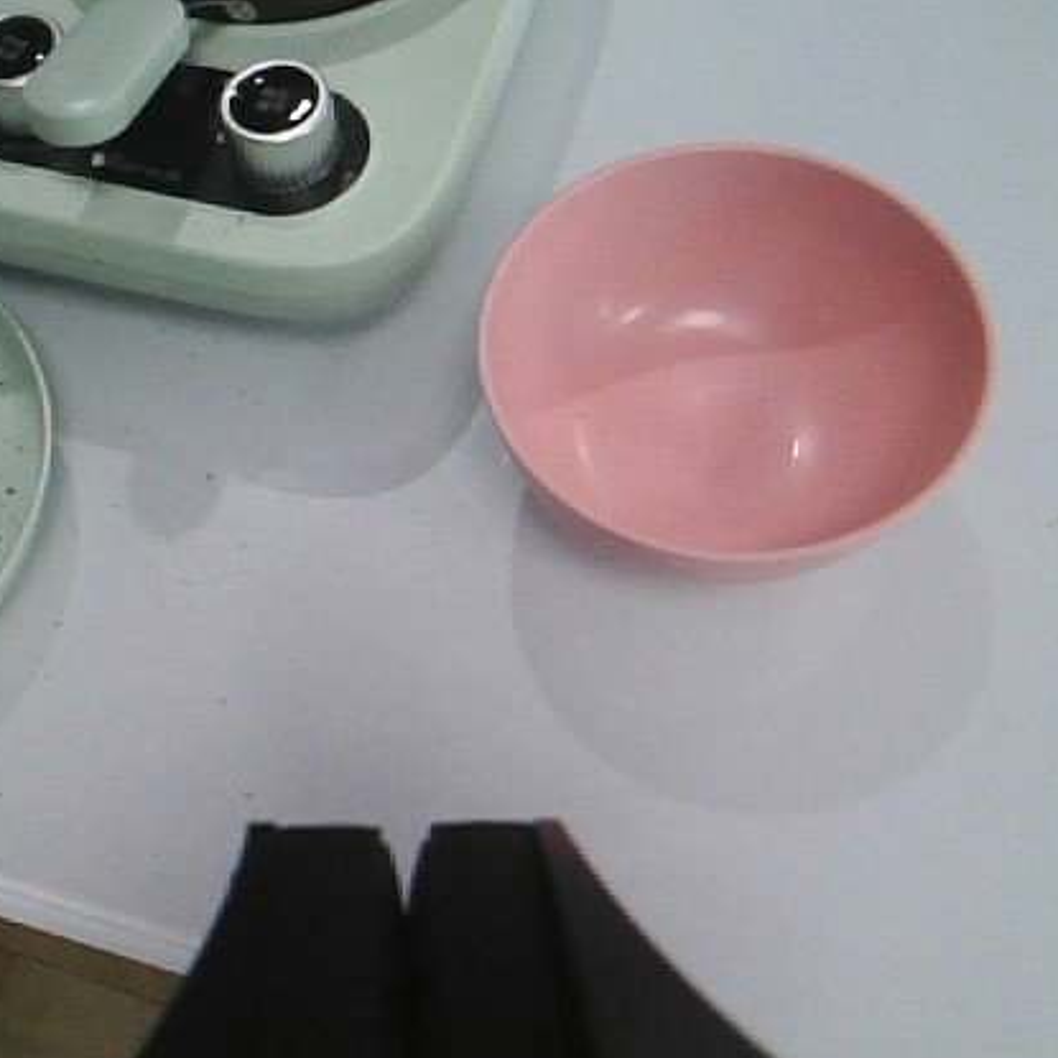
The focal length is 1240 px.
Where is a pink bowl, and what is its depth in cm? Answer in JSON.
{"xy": [735, 342], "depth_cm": 38.0}
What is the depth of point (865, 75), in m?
0.451
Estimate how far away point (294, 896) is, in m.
0.098
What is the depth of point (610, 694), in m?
0.359
